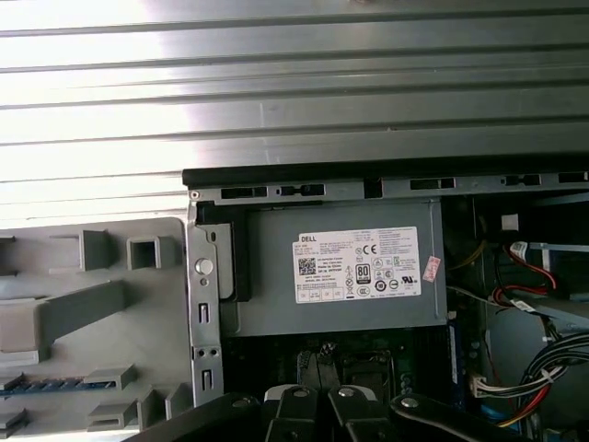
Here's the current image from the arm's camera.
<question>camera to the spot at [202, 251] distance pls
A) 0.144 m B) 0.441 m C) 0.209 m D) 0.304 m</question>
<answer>C</answer>
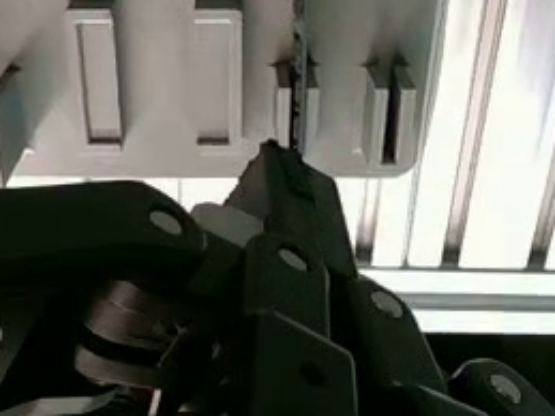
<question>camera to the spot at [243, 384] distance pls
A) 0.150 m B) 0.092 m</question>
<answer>B</answer>
